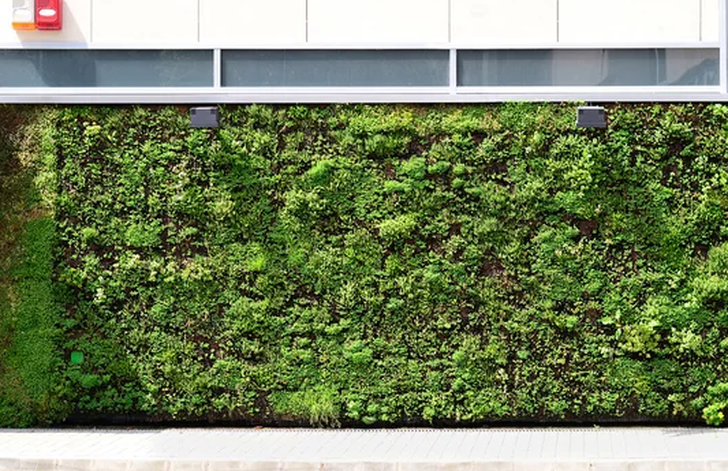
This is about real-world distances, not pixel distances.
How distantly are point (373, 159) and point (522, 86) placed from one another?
179cm

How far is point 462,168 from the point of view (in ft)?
33.6

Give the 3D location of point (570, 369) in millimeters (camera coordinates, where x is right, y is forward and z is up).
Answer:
(2200, 10294, -1428)

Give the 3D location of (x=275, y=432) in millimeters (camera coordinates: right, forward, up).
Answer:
(-935, 10227, -2073)

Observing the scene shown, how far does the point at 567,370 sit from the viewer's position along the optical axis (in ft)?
33.8

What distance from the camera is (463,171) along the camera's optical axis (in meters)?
10.3

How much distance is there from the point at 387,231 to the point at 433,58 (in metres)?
1.95

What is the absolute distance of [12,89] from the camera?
34.8 ft

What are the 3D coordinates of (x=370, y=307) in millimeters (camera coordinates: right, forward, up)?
(73, 10368, -776)

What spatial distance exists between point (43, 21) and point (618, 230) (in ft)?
21.5

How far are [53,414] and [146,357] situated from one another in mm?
1177

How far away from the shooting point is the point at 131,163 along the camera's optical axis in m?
10.5

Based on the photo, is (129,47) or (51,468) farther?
(129,47)

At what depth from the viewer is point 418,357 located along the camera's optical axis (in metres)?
10.4

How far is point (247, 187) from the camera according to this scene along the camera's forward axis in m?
10.4

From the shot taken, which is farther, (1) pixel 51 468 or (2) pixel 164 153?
(2) pixel 164 153

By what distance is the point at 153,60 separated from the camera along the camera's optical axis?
10.6 metres

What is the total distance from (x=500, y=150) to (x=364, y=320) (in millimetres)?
2327

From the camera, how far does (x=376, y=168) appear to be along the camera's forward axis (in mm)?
10383

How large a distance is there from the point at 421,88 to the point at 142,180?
3181 mm
